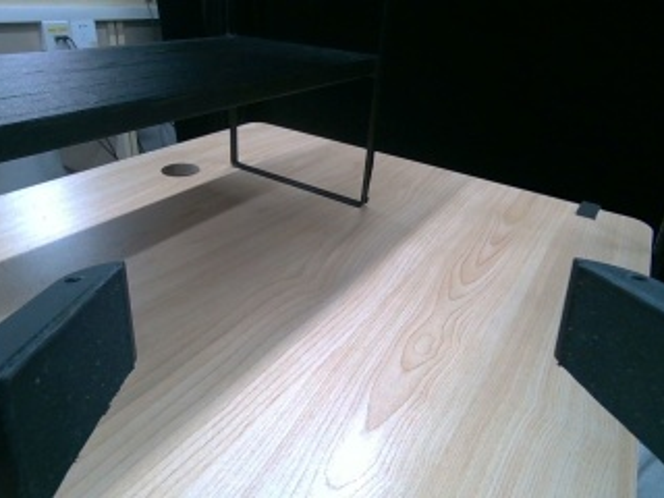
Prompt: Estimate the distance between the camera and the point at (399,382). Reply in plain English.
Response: I'd estimate 35.3 cm.

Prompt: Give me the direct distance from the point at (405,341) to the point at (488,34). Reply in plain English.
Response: Estimated: 93.4 cm.

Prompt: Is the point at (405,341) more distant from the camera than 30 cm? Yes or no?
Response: Yes

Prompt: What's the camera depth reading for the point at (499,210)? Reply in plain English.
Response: It's roughly 67.2 cm from the lens.

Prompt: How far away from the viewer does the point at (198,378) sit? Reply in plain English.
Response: It's roughly 33.3 cm from the lens.

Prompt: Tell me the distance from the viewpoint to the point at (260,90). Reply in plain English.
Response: I'd say 36.9 cm.

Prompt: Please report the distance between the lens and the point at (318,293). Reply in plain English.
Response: Estimated at 44.6 cm.

